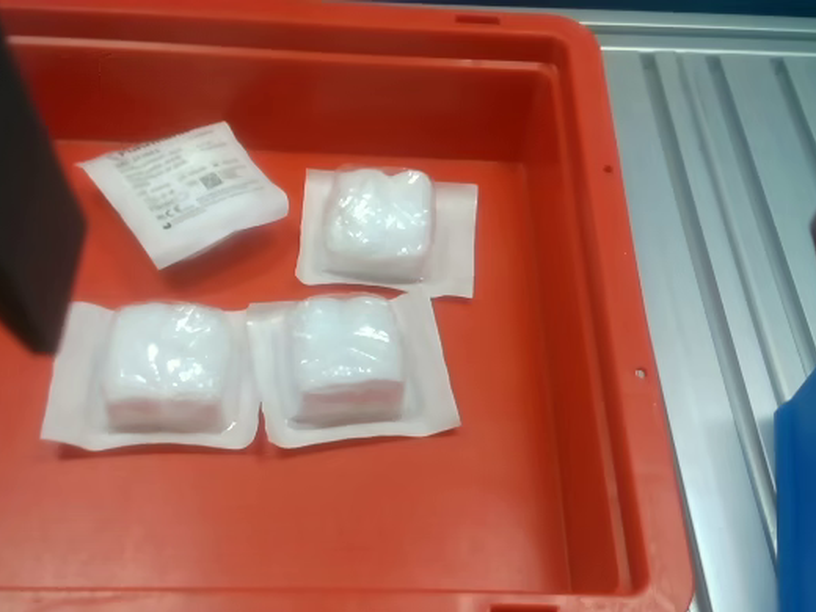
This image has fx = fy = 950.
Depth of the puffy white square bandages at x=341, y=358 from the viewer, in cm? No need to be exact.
Around 40 cm.
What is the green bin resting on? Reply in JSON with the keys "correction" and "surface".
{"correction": "The bin is red, not green.", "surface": "ribbed silver-grey metallic surface"}
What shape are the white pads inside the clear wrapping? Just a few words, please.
Roughly square, with rounded corners
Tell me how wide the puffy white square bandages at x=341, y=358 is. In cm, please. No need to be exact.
Somewhere near 5 cm.
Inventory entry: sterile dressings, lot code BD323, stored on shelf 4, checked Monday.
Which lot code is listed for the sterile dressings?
The lot code listed is BD323.
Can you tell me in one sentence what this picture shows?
A red plastic bin sits on a ribbed metallic surface and holds four sealed packets, most of them showing puffy white contents through clear wrapping.
